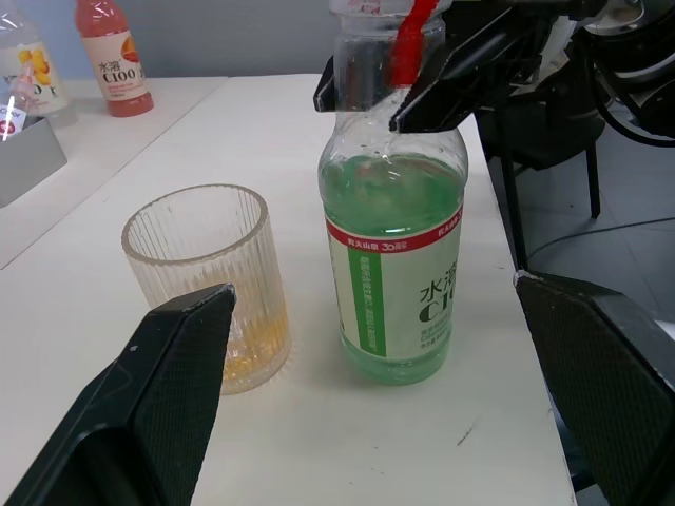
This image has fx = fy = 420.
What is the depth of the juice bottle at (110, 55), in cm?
55.1
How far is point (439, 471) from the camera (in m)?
0.185
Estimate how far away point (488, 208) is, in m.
0.343
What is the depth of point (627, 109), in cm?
27.4
